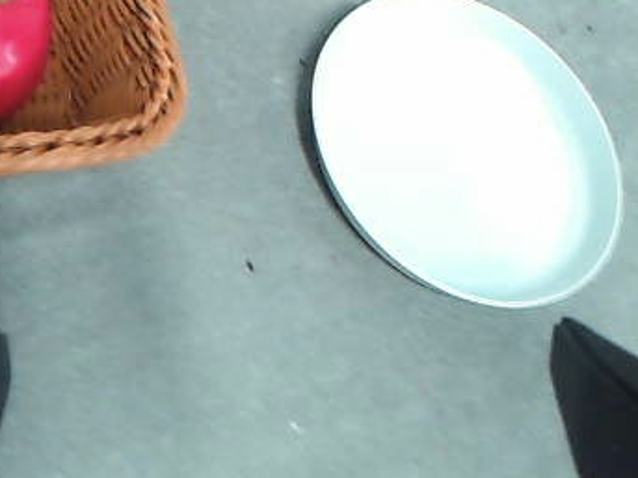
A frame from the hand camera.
Tell me the distance between the camera and the grey-white round plate.
about 466mm

Looking at the picture, what's the actual width of the grey-white round plate?
about 190mm

